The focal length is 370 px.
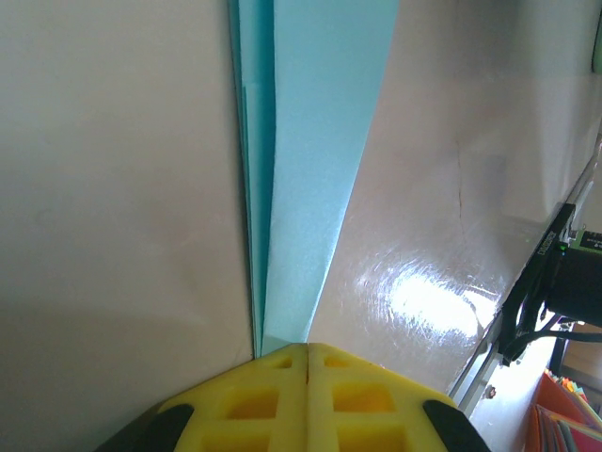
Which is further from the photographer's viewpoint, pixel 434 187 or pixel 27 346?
pixel 434 187

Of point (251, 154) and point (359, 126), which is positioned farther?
point (359, 126)

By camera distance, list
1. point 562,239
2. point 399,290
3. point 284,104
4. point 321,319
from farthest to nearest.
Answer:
point 562,239, point 399,290, point 321,319, point 284,104

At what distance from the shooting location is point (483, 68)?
144mm

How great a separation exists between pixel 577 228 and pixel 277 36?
0.598 m

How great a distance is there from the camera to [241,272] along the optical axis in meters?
0.075

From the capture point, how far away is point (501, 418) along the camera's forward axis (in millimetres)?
387

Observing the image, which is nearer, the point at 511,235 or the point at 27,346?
the point at 27,346

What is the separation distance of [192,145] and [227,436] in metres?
0.048

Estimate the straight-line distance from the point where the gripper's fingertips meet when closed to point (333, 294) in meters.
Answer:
0.019

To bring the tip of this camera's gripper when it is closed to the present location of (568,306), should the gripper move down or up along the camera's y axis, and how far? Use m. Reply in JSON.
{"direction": "down", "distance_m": 0.036}

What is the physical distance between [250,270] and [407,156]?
0.216ft

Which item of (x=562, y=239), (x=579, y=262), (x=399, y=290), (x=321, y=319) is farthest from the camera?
(x=562, y=239)

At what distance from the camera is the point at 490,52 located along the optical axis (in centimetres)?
14.5

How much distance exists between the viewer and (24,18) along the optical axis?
1.66 inches

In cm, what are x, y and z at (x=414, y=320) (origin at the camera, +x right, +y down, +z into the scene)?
(4.6, 3.9, 15.1)

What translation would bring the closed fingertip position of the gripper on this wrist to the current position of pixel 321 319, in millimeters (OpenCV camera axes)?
(4, -9, 7)

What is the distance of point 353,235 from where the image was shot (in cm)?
10.2

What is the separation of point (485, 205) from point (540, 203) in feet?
0.469

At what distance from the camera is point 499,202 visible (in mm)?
203

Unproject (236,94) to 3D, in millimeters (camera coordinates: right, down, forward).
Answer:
(-11, -23, 65)

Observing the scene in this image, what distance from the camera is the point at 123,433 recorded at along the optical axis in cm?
6.4

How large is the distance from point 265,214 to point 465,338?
0.619ft

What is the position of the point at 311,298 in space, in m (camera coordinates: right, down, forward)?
(0.003, 0.018, 0.092)

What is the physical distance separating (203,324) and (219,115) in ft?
0.128

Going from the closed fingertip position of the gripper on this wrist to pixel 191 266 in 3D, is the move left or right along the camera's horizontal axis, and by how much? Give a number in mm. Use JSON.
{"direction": "left", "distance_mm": 21}

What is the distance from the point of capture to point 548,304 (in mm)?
331
